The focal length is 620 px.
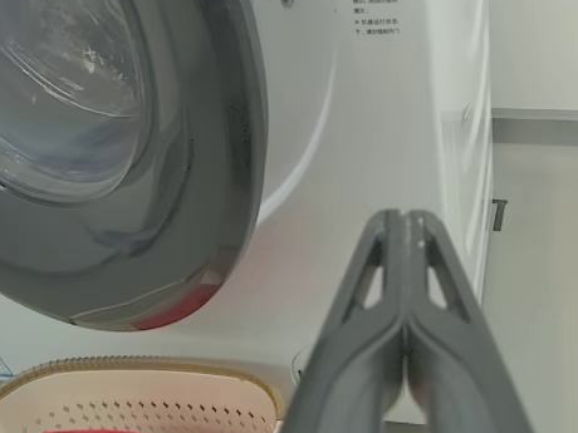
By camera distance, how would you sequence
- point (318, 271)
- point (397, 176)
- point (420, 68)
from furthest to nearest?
1. point (318, 271)
2. point (397, 176)
3. point (420, 68)

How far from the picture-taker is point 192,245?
379mm

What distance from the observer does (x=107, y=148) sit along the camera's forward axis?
0.515 meters

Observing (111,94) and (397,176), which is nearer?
(397,176)

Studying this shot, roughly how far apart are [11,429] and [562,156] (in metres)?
0.840

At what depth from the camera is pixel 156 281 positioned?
424 mm

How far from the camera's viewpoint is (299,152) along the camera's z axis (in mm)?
452

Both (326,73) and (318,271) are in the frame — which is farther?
(318,271)

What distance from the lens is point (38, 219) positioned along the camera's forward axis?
20.13 inches

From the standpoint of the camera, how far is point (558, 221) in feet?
2.758

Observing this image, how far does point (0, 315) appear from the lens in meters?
0.678

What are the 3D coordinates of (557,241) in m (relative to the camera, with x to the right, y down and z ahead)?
(0.364, 0.036, 0.806)

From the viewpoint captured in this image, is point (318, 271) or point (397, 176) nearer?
point (397, 176)

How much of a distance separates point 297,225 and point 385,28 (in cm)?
17.5

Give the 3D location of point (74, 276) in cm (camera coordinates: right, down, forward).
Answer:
(-16.0, 4.5, 49.7)

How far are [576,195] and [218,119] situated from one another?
739 millimetres

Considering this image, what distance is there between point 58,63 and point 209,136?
0.888 feet

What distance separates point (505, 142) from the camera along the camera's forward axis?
103.7 centimetres

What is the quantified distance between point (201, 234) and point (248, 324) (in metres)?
0.216

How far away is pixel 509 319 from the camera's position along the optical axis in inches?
27.94

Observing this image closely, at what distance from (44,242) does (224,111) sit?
0.902 ft

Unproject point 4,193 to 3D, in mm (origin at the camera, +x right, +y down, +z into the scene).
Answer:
(-223, -19, 521)

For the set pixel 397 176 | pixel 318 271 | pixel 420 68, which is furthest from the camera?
pixel 318 271
